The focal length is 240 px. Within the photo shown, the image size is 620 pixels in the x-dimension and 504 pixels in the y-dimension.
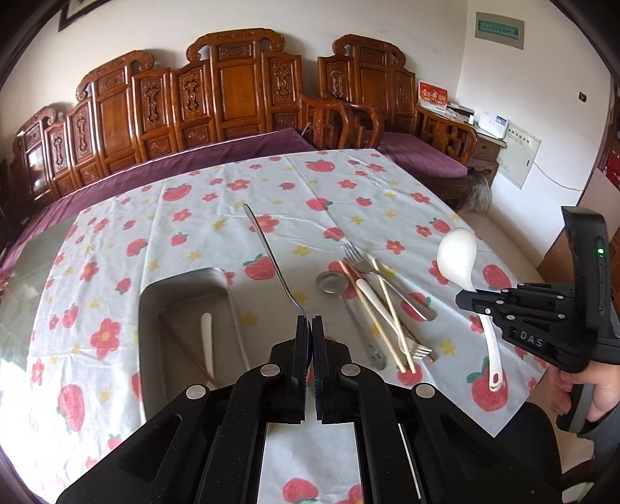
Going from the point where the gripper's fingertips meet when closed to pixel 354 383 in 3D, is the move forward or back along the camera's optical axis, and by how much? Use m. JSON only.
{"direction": "back", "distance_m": 0.059}

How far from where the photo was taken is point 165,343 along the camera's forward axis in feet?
0.852

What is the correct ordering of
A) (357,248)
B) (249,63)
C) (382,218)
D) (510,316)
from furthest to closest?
1. (249,63)
2. (382,218)
3. (357,248)
4. (510,316)

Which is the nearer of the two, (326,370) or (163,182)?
(326,370)

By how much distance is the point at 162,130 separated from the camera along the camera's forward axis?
3.021 feet

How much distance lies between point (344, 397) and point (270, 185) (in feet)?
1.714

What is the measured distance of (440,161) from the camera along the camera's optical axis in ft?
3.216

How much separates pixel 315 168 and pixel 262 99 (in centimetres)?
78.9

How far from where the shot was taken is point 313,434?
20.5 cm

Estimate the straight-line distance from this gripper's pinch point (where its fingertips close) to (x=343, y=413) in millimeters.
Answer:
67

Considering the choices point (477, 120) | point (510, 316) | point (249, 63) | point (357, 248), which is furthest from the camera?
point (477, 120)

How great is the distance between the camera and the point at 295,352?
9.2 centimetres

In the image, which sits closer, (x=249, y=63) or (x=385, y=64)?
(x=249, y=63)

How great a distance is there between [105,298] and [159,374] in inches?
7.77

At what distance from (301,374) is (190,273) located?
9.81 inches

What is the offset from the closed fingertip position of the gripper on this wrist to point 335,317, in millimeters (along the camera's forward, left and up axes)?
(175, -35, -36)

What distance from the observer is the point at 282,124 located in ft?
3.732

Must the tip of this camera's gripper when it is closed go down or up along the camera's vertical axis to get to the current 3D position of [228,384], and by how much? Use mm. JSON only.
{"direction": "down", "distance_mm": 102}

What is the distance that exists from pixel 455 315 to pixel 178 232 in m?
0.507

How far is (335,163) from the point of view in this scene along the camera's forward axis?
2.074 ft

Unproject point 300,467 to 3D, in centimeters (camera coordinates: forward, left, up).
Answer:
(17.8, 1.0, -20.9)

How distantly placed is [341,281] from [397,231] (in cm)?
17.9

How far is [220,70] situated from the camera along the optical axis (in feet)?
2.814

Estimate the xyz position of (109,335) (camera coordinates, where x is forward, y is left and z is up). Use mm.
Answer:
(253, 302, -108)

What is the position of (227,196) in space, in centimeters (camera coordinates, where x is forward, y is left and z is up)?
(49.1, 18.1, 14.8)

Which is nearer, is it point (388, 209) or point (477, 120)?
point (388, 209)

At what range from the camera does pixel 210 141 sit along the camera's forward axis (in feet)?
3.477
